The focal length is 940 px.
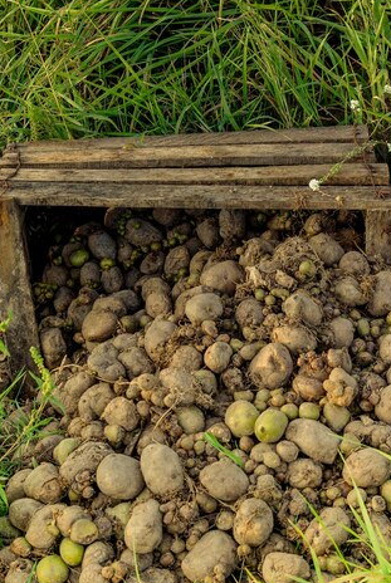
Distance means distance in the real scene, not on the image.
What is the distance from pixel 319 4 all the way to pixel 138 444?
181 centimetres

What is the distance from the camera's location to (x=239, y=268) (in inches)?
118

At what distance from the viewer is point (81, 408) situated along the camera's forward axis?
284cm

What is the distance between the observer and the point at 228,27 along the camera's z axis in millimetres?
3335

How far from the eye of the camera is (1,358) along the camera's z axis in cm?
323

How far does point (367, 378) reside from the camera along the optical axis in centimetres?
270

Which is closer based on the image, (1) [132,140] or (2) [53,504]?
(2) [53,504]

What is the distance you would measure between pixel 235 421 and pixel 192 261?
2.27 ft

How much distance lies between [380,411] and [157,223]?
1.12m

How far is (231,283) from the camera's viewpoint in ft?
9.70

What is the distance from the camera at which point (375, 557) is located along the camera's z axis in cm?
241

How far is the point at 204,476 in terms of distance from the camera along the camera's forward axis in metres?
2.53

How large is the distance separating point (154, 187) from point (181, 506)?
1.09 m

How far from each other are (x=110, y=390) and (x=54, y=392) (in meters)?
0.25

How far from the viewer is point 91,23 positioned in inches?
135

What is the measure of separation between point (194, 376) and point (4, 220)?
2.93ft

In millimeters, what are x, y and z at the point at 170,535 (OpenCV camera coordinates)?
(-68, 661, 2514)

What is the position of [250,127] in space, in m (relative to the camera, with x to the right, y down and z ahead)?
(0.20, -0.60, 3.42)

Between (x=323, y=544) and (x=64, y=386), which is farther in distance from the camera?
(x=64, y=386)

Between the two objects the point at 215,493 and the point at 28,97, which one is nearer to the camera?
the point at 215,493

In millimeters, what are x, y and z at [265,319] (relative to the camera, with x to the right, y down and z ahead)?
(211, 85, 2801)
